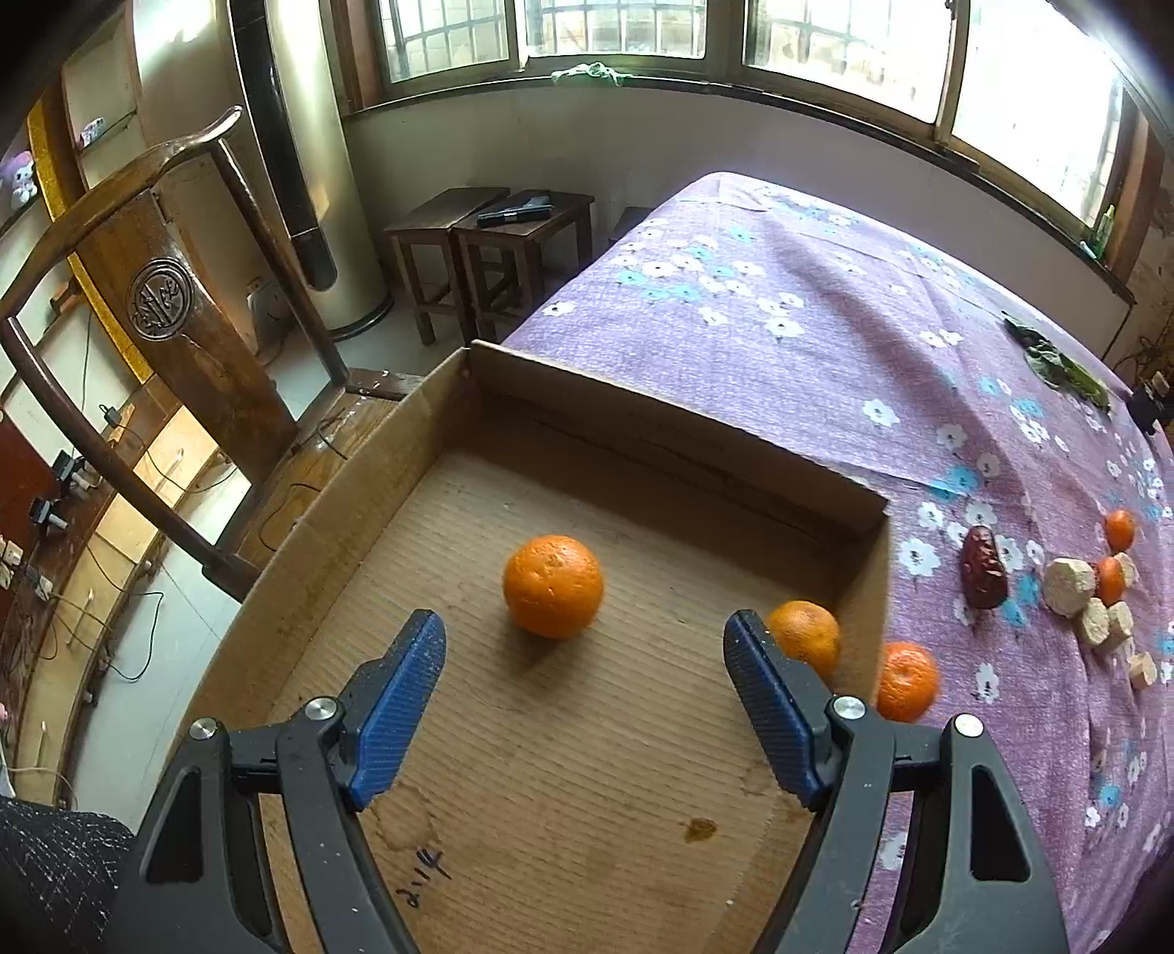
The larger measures 34 mm across.
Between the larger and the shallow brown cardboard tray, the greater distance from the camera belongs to the shallow brown cardboard tray.
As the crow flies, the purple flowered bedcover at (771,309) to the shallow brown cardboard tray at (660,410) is 189 mm.
